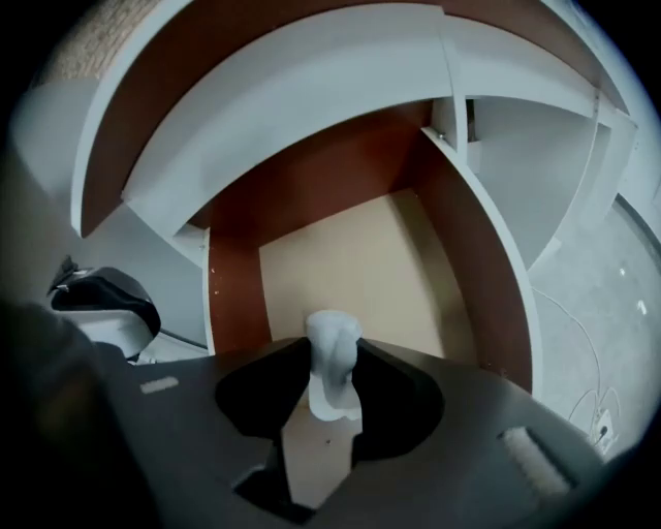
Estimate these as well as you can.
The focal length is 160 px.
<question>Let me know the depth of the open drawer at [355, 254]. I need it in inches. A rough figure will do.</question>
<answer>8 in</answer>
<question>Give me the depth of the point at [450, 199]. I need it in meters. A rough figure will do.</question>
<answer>0.12 m</answer>
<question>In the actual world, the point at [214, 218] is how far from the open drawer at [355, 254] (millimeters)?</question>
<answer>194 mm</answer>
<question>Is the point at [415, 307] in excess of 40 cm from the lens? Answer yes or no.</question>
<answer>no</answer>
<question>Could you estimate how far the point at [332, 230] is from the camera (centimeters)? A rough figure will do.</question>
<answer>23 cm</answer>
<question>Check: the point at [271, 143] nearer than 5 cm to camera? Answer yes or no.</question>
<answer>no</answer>
